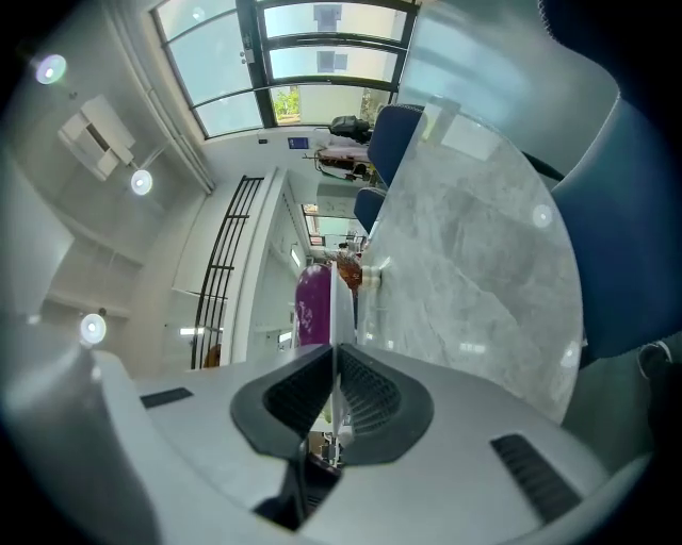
> How much further from the lens than the point at [470, 216] is the point at [224, 209]?
~3.32 metres
> Estimate the camera's range to the point at [304, 198].
~4.70 metres
> Range to the point at [238, 242]?
~3.18 metres
> Which is at a greater distance from the camera, the point at [405, 243] or the point at [265, 340]?
The point at [265, 340]
> From the camera, how far is the point at [257, 252]?
~2.91 metres
